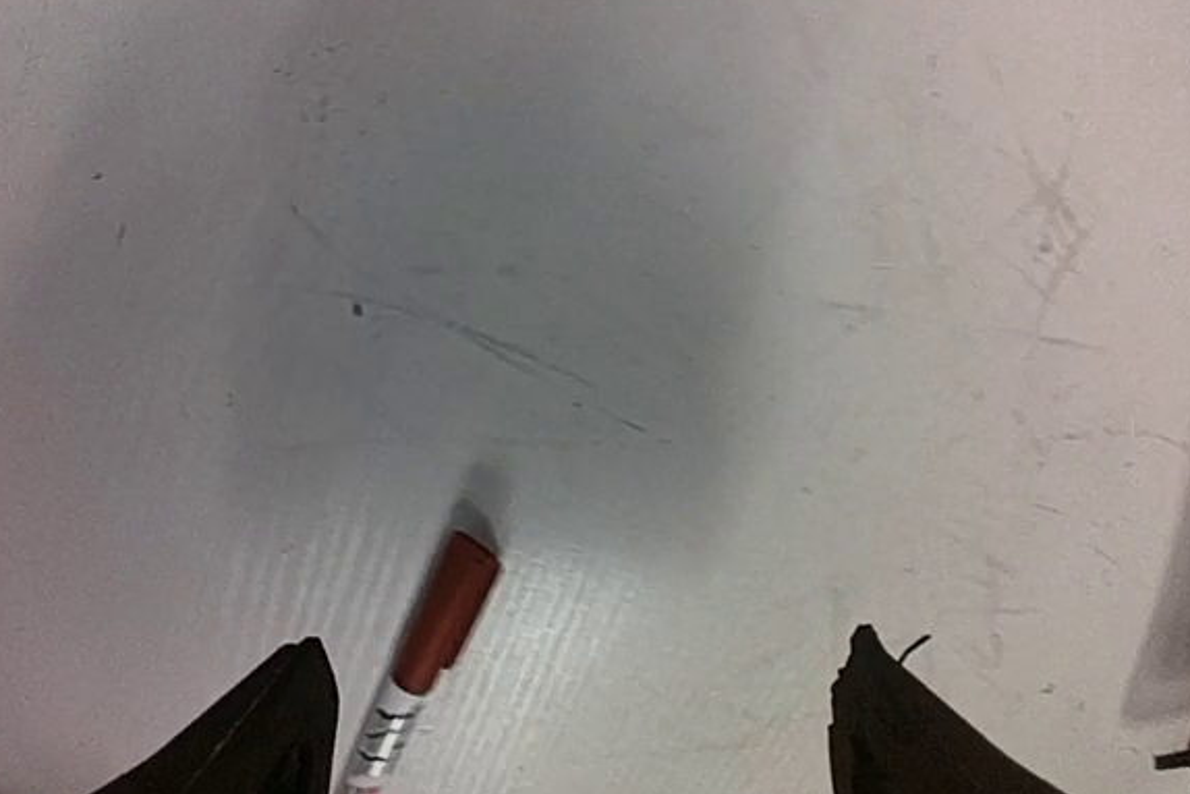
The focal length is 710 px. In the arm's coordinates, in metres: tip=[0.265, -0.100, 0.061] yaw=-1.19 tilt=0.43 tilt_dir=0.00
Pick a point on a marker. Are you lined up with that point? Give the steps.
Marker: pixel (465, 575)
Spot straight below the gripper: (543, 535)
Offset right in the picture ~ -0.018 m
Offset up in the picture ~ -0.008 m
Picture right, in the arm's axes = (cos(yaw), sin(yaw)) = (cos(-1.19), sin(-1.19)) = (0.372, -0.928)
Picture up, in the arm's axes = (-sin(yaw), cos(yaw)) = (0.928, 0.372)
Move = offset right * picture right + offset up * picture up = -0.018 * (0.372, -0.928) + (-0.008) * (0.928, 0.372) = (-0.014, 0.014) m
New position = tip + move = (0.265, -0.100) + (-0.014, 0.014) = (0.251, -0.086) m
Distance to move = sqrt((-0.014)**2 + 0.014**2) = 0.01980 m
Lined up (within 0.02 m)? 0.01980 < 0.02, so yes
